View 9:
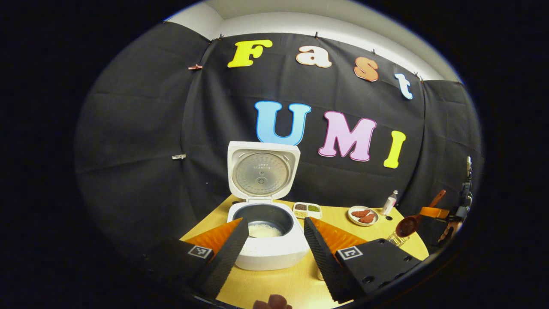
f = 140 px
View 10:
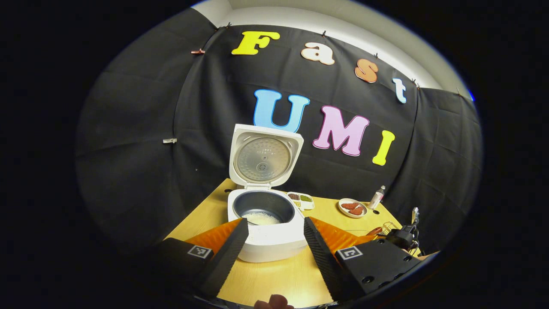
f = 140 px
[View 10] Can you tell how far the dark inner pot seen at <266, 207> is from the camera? Around 51.9 centimetres
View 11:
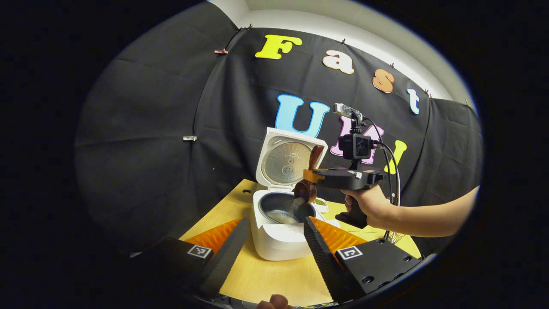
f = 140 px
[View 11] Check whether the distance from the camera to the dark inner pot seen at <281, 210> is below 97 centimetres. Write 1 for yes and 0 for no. 1
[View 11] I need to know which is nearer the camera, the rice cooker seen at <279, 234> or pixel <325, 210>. The rice cooker seen at <279, 234>
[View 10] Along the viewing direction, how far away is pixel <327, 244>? Around 8.3 centimetres
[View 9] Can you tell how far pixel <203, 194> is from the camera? Around 90.6 centimetres
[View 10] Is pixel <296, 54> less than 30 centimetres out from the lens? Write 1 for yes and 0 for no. 0
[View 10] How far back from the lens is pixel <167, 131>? Around 66.3 centimetres
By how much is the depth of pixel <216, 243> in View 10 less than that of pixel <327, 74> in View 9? 58.1 centimetres
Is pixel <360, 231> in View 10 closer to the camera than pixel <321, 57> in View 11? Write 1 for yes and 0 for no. 1
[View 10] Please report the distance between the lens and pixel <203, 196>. Around 90.2 centimetres
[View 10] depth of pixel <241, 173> Around 48.0 centimetres
